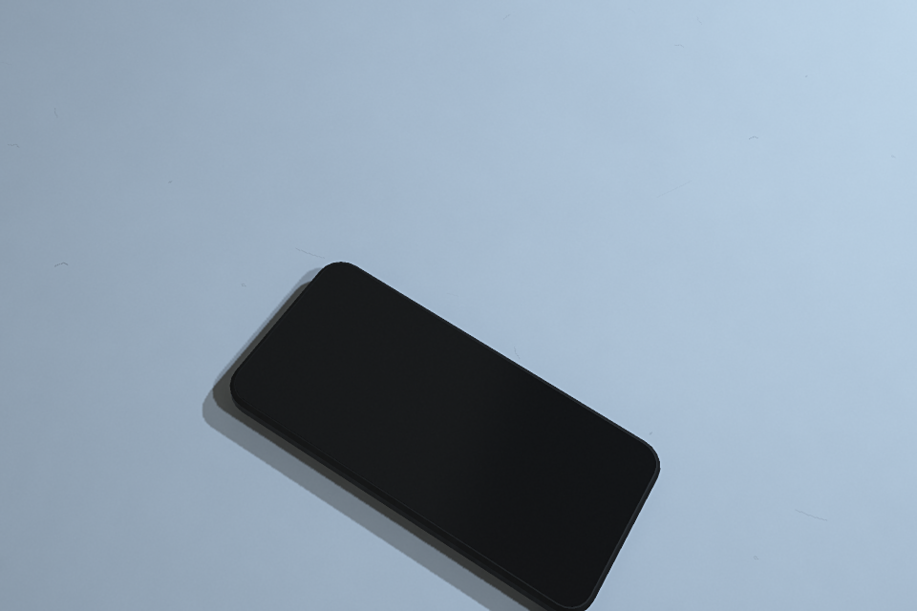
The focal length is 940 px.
Measured from the camera, the phone located at <450, 435> is 31.9 centimeters away.
Measured from the camera, the closer of the surface at <443, 418> and the surface at <864, 267> is the surface at <443, 418>.
The surface at <584, 437> and the phone located at <450, 435> sit about 4.7 centimeters from each other.
The distance from the camera to the surface at <449, 351> is 33.4 centimeters.
Depth-wise, of the surface at <498, 389> and the surface at <704, 116>, the nearer is the surface at <498, 389>.
Along the camera's viewing axis, the surface at <584, 437> is 32.5 centimeters out.
The camera sees the surface at <501, 254> at a depth of 36.7 centimeters.
